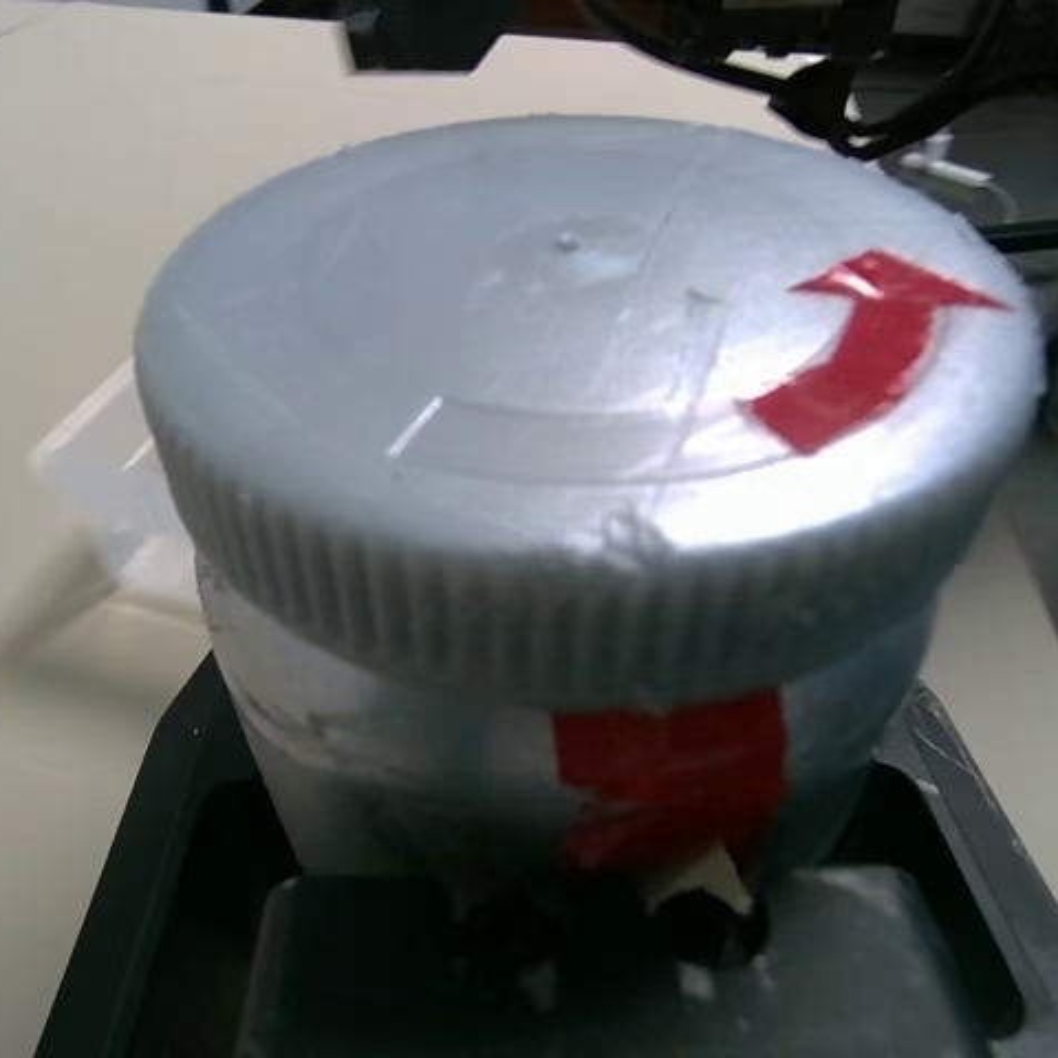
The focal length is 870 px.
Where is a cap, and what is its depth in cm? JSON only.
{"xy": [576, 413], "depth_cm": 5.4}
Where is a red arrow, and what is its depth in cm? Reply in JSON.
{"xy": [860, 384], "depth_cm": 5.5}
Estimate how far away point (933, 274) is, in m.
0.06
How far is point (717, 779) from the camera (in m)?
0.06
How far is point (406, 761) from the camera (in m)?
0.06
